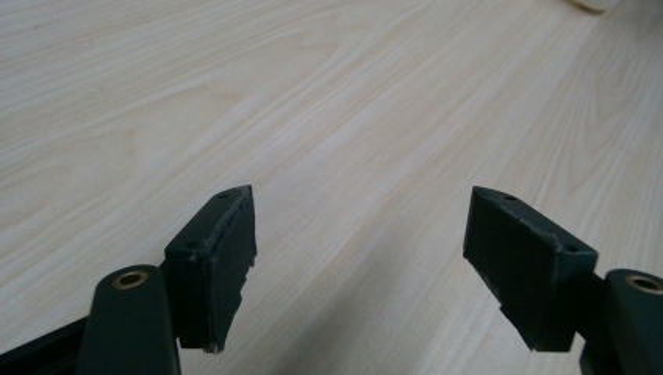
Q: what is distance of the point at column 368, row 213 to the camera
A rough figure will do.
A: 0.16m
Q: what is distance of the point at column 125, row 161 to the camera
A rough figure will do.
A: 0.15m
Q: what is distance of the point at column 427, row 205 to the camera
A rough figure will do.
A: 0.17m
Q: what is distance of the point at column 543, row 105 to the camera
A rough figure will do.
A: 0.23m
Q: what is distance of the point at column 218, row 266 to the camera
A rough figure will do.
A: 0.07m
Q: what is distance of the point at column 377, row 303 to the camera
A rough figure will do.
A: 0.14m
